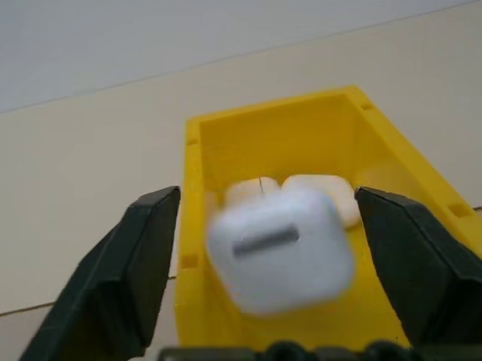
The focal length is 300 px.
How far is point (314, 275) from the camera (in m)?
0.113
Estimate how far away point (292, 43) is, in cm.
47.1
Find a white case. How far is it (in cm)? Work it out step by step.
Pixel: (281, 247)
Endpoints: (217, 274), (343, 228)
Apparent span = sqrt((343 - 217)^2 + (274 - 228)^2) = 134 px
Physical span: about 5.4 cm
Distance from the camera = focal length * physical span / apparent span = 300 * 5.4 / 134 = 12.1 cm
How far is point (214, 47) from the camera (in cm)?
46.0
